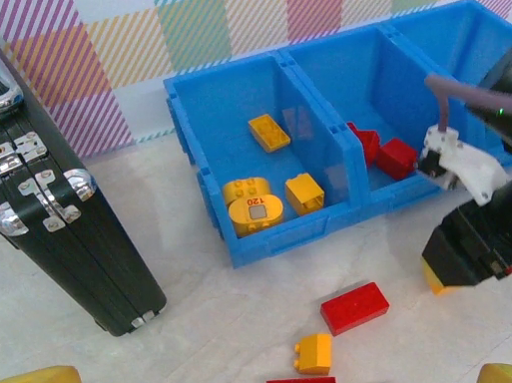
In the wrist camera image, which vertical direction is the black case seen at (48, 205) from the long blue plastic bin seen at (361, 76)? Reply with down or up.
Down
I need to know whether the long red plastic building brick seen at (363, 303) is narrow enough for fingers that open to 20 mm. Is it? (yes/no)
No
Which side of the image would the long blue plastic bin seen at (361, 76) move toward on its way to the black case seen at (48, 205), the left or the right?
Left
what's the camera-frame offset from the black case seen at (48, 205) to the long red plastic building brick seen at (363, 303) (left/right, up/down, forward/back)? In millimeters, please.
Right by 233 mm, then down by 87 mm, then forward by 156 mm
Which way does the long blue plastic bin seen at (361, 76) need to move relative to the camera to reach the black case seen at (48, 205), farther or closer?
Closer
